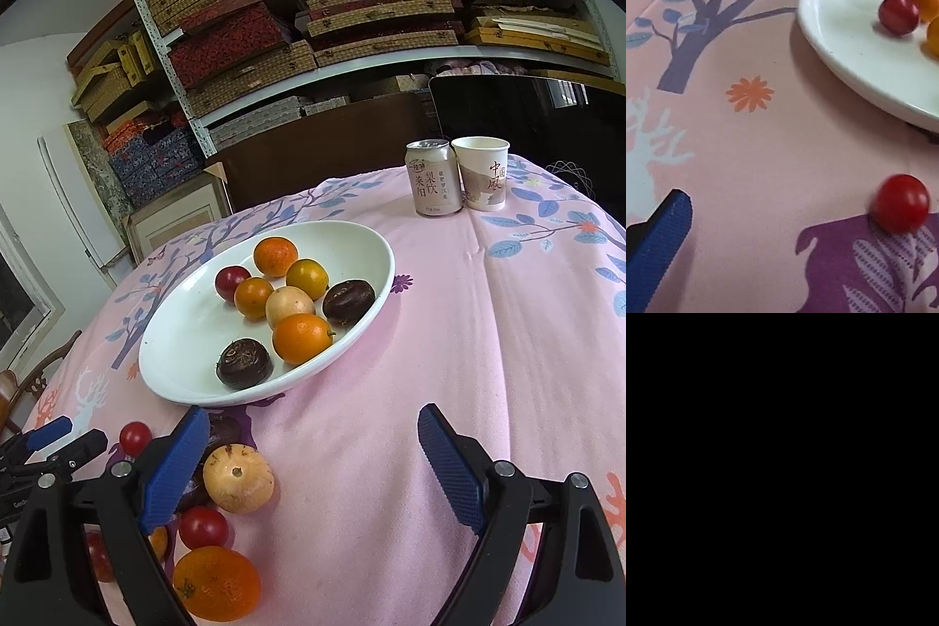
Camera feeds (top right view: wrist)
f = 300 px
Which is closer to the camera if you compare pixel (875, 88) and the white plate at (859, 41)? pixel (875, 88)
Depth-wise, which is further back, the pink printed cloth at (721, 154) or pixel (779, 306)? the pink printed cloth at (721, 154)
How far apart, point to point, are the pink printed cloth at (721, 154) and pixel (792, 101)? 6.1 cm
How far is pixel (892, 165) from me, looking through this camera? 17.3 cm
